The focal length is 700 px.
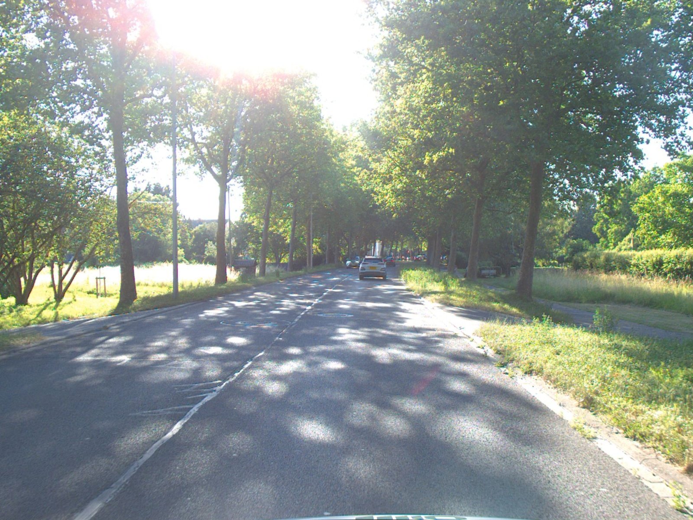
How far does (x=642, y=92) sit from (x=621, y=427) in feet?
65.6

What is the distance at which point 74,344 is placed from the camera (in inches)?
478

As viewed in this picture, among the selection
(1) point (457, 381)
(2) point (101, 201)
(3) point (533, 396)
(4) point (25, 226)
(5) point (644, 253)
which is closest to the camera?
(3) point (533, 396)

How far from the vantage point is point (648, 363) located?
8.56 metres

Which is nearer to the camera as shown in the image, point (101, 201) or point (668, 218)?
point (101, 201)

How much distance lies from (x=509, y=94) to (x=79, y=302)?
28.0 meters

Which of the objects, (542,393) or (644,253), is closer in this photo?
(542,393)

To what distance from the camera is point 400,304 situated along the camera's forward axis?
22.9 meters

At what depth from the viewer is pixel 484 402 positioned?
24.9ft

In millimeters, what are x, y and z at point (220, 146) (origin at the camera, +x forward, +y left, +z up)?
(40023, 7147, 6130)

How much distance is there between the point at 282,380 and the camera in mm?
8657

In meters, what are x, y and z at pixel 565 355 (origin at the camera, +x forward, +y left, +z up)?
(9.62, -3.05, -1.26)

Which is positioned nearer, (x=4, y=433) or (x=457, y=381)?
(x=4, y=433)

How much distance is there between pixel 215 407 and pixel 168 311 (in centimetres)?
1272

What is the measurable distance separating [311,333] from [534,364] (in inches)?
230

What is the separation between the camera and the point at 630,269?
167 ft

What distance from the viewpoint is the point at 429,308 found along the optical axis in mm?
21028

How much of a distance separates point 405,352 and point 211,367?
329 cm

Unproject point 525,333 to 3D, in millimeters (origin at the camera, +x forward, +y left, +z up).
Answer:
(12522, -3230, -1266)

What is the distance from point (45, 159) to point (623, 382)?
24.1m

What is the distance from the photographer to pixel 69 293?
4818cm

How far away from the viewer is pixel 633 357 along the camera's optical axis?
8.89 m

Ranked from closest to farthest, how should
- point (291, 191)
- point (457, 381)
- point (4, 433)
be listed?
point (4, 433) → point (457, 381) → point (291, 191)
